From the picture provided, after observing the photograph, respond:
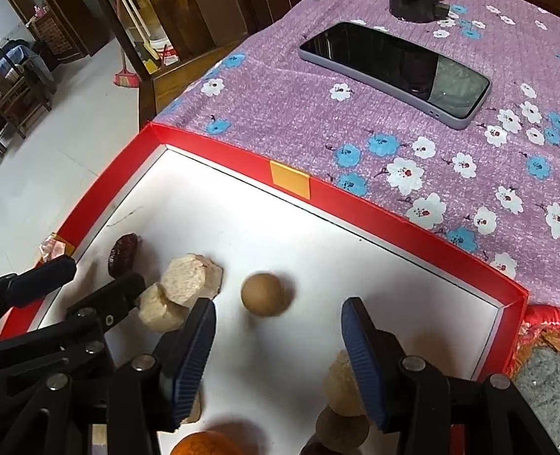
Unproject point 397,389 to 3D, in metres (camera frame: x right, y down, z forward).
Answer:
(0.032, 0.044, 0.070)

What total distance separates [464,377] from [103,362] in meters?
0.154

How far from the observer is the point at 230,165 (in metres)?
0.186

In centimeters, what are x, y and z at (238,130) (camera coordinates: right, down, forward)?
(-3.1, -7.3, 21.9)

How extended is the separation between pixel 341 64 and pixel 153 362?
242 millimetres

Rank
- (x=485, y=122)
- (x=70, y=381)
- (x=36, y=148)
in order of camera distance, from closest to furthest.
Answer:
(x=70, y=381) → (x=485, y=122) → (x=36, y=148)

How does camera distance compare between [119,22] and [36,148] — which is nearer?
[119,22]

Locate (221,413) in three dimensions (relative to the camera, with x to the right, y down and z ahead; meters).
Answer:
(-0.029, 0.092, 0.128)

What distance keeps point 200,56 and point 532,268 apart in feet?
3.109

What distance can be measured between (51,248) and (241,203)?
13.8cm

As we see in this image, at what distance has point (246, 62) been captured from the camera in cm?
24.8

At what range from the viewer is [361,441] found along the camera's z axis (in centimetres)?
10.1

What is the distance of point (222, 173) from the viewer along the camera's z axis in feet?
0.647

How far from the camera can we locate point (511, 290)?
10.7cm

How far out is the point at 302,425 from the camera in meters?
0.119

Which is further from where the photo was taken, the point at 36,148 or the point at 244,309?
the point at 36,148

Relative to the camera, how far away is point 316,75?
232mm

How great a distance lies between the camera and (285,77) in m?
0.239

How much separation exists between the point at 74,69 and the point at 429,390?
3796 mm

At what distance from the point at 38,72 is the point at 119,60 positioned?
103.7 centimetres

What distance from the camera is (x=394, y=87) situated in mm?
199

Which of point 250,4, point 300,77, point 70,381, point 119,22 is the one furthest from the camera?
point 250,4

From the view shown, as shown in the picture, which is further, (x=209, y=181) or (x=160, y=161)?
(x=160, y=161)
